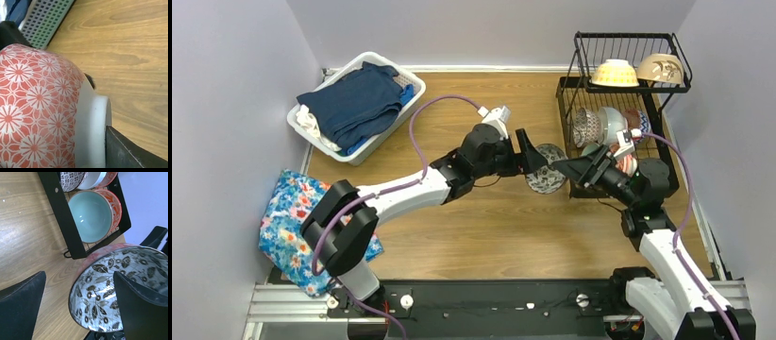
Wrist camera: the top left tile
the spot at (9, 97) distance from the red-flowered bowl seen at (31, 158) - 2.9 centimetres
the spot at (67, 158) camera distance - 11.7 centimetres
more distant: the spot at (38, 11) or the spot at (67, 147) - The spot at (38, 11)
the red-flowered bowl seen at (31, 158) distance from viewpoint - 10.9 centimetres
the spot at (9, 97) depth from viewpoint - 11.5 centimetres
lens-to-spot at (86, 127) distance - 12.9 centimetres
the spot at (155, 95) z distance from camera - 35.0 centimetres
